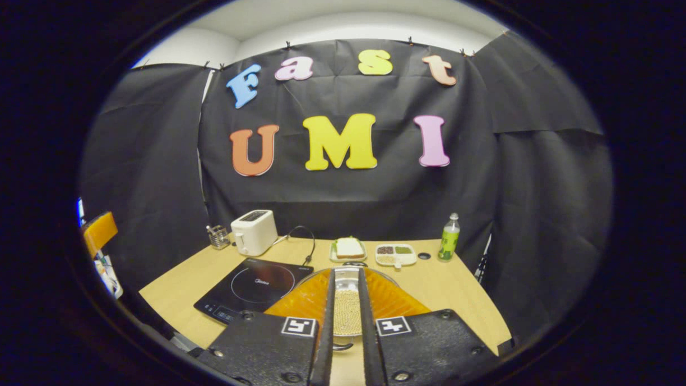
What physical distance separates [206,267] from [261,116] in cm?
91.2

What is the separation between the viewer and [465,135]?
2.546 feet

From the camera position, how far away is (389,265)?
60.8cm

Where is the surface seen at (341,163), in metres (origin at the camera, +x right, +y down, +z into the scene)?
(-0.007, -0.169, 0.900)

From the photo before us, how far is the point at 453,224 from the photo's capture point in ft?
1.82

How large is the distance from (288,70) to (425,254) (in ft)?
4.31

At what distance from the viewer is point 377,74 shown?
788 millimetres

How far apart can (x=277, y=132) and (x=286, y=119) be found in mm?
90

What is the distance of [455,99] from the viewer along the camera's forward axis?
28.94 inches

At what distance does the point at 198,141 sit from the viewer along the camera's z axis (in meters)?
0.88

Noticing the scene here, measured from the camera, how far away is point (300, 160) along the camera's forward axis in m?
0.91

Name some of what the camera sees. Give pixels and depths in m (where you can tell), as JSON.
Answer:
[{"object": "green bottle", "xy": [448, 238], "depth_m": 0.560}, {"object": "pale wooden counter", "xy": [443, 285], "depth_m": 0.449}, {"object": "sandwich", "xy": [349, 249], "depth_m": 0.702}, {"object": "shallow round steel pot", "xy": [347, 308]}, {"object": "flat black induction cooktop", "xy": [247, 288], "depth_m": 0.407}, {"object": "white toaster", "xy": [253, 232], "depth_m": 0.649}]

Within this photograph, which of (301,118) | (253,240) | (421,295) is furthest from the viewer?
(301,118)

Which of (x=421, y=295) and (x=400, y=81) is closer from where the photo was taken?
(x=421, y=295)

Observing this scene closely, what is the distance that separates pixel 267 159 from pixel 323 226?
1.681ft

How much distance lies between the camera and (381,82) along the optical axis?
790mm

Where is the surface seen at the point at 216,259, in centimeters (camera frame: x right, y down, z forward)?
(-56.4, 32.7, 60.5)

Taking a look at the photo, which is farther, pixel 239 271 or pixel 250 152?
pixel 250 152
